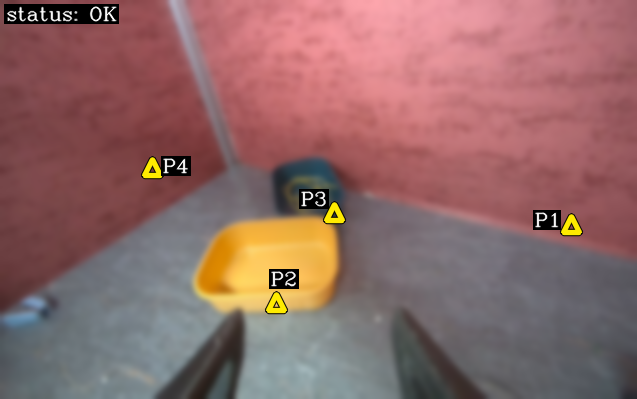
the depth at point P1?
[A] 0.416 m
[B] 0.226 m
[A] 0.416 m
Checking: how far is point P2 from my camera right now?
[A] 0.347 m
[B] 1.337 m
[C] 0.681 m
[A] 0.347 m
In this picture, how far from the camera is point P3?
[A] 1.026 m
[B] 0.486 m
[B] 0.486 m
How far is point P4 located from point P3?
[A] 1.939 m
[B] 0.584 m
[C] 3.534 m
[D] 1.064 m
[B] 0.584 m
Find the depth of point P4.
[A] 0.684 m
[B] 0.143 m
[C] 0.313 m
[A] 0.684 m
